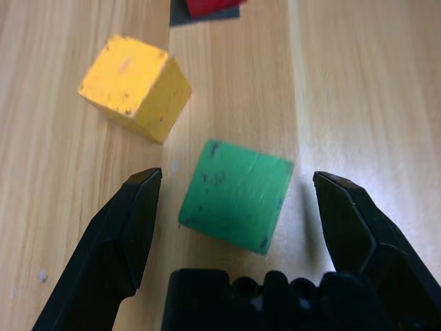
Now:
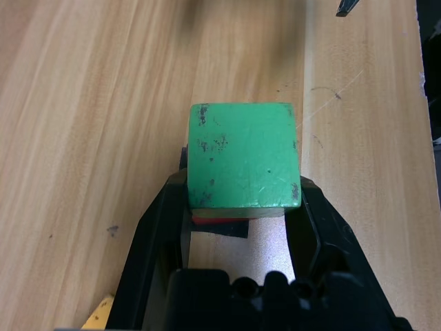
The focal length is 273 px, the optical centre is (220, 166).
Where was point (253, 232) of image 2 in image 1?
[244, 12]
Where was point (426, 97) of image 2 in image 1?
out of view
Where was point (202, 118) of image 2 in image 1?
moved
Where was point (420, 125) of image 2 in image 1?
out of view
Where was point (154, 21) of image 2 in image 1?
out of view
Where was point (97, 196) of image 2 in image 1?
[106, 19]
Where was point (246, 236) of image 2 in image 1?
[237, 17]
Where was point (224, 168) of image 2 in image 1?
moved
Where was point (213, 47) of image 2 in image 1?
out of view
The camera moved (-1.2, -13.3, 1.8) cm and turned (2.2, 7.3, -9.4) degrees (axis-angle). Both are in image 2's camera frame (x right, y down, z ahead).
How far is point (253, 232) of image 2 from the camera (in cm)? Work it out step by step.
In image 1: (244, 12)
Lens distortion: small
With the camera's turn undone = (244, 12) rotated by (-2.2, -7.3, 9.4) degrees = (232, 30)
Parallax in y = 30 − 232 = -202 px
Pixels from centre = 30 − 166 = -136 px
Depth = (focal length × move down − pixels from centre × move ahead) / parallax = (273 × (-13.3) − (-136) × 1.8) / (-202) = (-3630.9 − (-244.8)) / (-202) = -3386.1 / (-202) = 16.8 cm
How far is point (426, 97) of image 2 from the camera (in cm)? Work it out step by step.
In image 1: out of view, so can't triangulate
Depth by eye ≈ 19.9 cm
